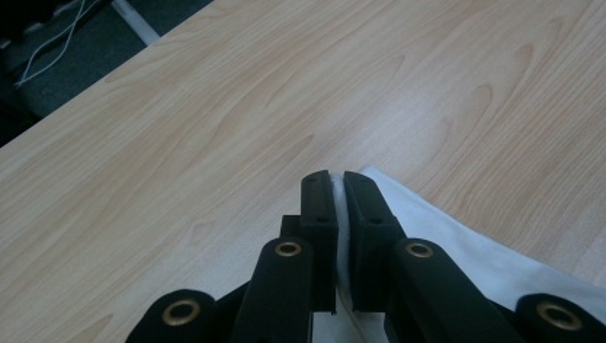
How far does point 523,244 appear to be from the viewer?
177mm

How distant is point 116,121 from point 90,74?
1378 mm

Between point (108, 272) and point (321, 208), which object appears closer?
point (321, 208)

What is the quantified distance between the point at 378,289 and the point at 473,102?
0.191 m

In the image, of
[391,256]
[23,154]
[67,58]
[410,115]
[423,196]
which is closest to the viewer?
[391,256]

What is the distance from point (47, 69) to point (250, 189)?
170.9 cm

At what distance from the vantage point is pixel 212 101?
25.9 cm

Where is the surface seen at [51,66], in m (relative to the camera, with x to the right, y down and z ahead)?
(-1.141, -0.478, 1.423)

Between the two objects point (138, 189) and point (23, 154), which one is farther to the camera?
point (23, 154)

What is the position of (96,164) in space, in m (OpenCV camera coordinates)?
(-0.165, -0.005, 0.251)

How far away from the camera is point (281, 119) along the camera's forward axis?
0.240 meters

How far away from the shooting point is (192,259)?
0.672 feet

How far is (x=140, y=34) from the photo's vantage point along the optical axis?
1391 mm

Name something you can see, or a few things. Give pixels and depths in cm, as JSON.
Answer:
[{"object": "cloth", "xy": [462, 249], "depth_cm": 17.2}]

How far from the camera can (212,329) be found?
0.055 m

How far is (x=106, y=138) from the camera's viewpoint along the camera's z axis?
261 mm

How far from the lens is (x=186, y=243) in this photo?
0.211m

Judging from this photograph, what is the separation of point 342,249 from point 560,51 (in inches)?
9.79
